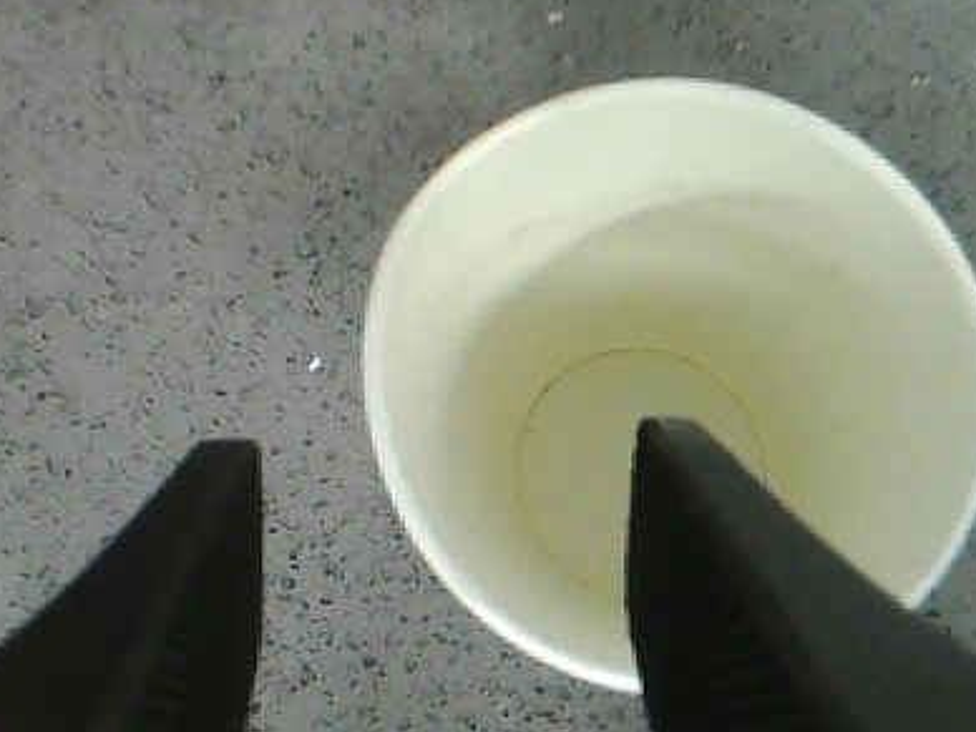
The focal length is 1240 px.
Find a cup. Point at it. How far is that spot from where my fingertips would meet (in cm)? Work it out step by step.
Where the fingertips would meet: pixel (444, 507), depth: about 12.0 cm
Cup: pixel (687, 250), depth: about 22.9 cm
Forward = object depth - fingertip depth = 22.9 - 12.0 = 10.9 cm
Right of the fingertips: about 4.5 cm
Down from the fingertips: about -2.0 cm
Total distance = sqrt(forward^2 + right^2 + down^2) = sqrt(10.9^2 + 4.5^2 + (-2.0)^2) = 12.0 cm
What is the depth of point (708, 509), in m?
0.098
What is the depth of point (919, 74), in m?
0.330
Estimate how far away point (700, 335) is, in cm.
26.2
